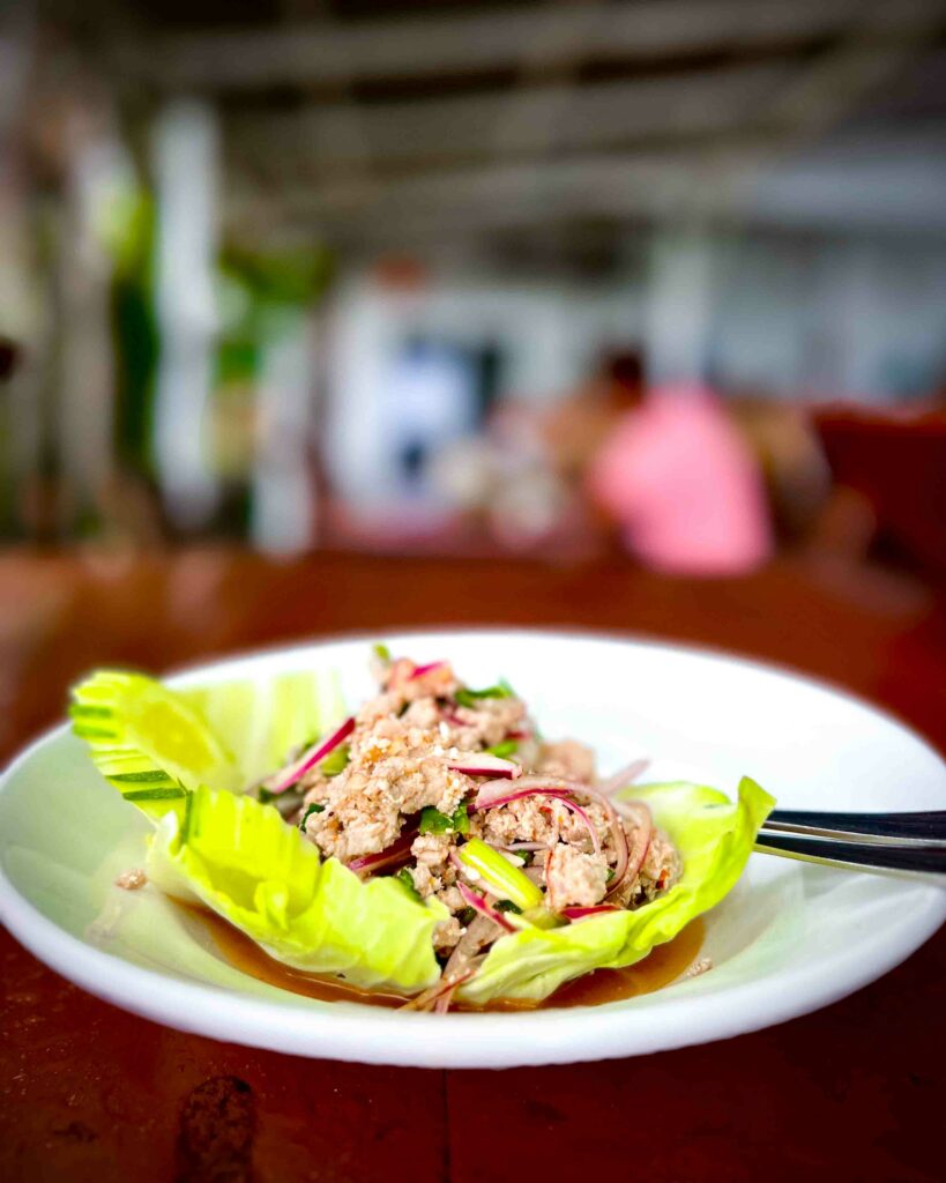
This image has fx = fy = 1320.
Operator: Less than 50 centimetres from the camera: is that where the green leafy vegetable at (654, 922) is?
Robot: Yes.
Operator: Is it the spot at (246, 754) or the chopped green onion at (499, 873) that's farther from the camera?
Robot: Of the spot at (246, 754) and the chopped green onion at (499, 873), the more remote from the camera is the spot at (246, 754).
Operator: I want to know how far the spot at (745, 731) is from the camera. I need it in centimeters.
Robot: The spot at (745, 731) sits 41.2 centimetres from the camera.
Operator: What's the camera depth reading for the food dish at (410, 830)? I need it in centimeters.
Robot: Along the camera's viewing axis, the food dish at (410, 830) is 33.9 centimetres out.
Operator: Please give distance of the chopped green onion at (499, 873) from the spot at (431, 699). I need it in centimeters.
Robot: The distance separating the chopped green onion at (499, 873) and the spot at (431, 699) is roughly 9.1 centimetres.
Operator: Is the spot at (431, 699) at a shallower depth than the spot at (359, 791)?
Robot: No.
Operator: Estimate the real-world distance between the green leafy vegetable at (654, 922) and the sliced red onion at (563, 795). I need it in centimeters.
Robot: The green leafy vegetable at (654, 922) and the sliced red onion at (563, 795) are 4.5 centimetres apart.
